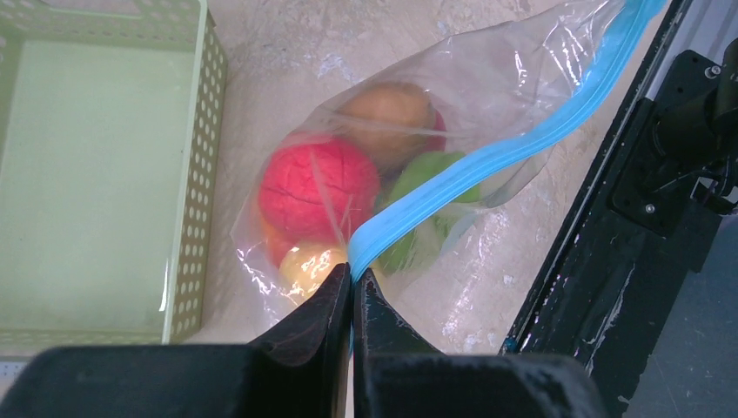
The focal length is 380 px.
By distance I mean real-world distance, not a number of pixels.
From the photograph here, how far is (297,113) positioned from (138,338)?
0.798 ft

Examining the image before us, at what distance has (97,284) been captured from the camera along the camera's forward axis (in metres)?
0.332

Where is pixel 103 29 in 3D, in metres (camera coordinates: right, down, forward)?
(-0.246, -0.165, 0.337)

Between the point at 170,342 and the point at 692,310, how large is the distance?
466mm

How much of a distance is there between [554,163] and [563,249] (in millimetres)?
88

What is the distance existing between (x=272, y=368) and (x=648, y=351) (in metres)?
0.431

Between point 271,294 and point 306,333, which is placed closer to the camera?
point 306,333

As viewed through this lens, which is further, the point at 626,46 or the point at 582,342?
the point at 582,342

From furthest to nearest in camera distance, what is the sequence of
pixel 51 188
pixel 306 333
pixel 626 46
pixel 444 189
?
pixel 51 188 → pixel 626 46 → pixel 444 189 → pixel 306 333

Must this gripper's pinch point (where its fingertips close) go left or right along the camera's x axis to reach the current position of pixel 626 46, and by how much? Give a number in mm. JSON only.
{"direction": "right", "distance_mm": 109}

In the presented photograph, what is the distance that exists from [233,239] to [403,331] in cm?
29.7

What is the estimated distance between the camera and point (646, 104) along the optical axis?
1.291ft

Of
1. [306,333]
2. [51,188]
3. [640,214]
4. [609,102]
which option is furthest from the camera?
[609,102]

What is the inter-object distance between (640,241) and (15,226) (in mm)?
589

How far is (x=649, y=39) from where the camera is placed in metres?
0.411

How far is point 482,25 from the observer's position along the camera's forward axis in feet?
1.305

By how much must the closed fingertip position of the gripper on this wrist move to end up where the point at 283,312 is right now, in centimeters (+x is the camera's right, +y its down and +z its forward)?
(-7.5, 6.8, 19.4)

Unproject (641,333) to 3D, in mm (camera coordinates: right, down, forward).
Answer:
(257, 117, 355)

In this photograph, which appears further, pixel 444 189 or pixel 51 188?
pixel 51 188

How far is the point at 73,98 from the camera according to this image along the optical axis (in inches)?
13.88

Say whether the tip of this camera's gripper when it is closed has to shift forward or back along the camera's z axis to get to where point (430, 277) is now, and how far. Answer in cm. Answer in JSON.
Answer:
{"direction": "forward", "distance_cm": 20.9}

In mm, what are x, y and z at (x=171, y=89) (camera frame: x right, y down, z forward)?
(-196, -117, 361)

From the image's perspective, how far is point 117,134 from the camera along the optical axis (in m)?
0.351

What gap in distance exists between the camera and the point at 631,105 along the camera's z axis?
1.298 feet

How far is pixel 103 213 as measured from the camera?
0.341 m

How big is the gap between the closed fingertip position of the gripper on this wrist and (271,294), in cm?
22.0

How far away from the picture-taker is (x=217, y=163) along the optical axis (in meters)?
0.357
